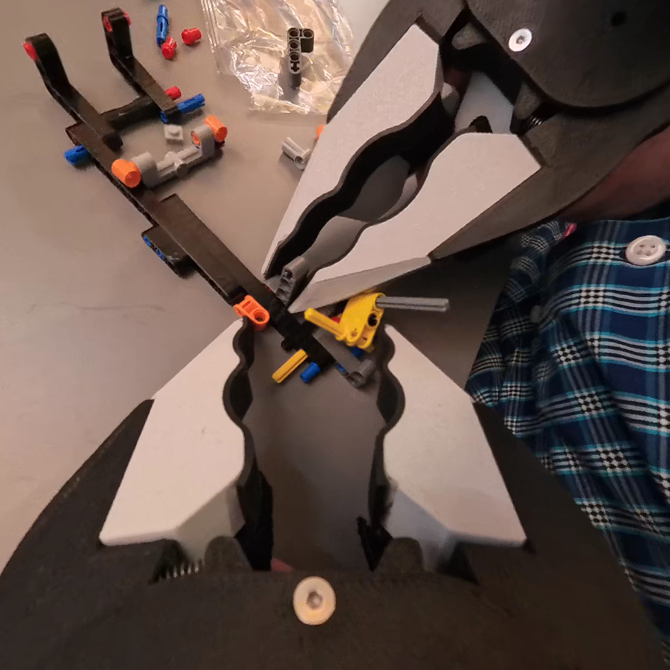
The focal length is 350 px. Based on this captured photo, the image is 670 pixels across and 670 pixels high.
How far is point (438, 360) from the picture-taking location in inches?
7.10

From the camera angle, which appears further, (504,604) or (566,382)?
(566,382)

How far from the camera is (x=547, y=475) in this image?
72mm

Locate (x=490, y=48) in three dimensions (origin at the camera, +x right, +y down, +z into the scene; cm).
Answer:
(4.8, -8.9, 11.9)

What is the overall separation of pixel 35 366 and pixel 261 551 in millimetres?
108

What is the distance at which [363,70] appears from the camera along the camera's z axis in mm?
132

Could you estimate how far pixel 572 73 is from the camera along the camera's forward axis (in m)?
0.106

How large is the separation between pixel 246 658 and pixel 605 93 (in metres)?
0.149

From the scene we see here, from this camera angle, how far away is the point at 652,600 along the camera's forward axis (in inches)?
4.41

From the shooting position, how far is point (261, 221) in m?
0.173

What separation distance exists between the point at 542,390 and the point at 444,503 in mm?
106

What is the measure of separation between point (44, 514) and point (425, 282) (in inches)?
7.10

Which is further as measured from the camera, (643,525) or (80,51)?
(80,51)

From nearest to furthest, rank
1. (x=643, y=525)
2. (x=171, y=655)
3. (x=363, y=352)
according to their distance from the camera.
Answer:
1. (x=171, y=655)
2. (x=643, y=525)
3. (x=363, y=352)

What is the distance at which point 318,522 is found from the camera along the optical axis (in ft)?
0.437

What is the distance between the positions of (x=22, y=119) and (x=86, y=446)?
0.144 meters

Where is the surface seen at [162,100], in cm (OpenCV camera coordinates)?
(-8.2, -11.0, 16.8)

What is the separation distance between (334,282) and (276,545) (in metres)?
0.105

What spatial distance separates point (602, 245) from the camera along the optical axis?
0.140 m

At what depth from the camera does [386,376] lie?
102 millimetres

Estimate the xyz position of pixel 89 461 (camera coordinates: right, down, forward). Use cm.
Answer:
(-5.3, 2.8, 7.0)

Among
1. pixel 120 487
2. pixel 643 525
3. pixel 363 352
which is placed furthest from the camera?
pixel 363 352

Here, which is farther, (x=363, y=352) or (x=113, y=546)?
(x=363, y=352)
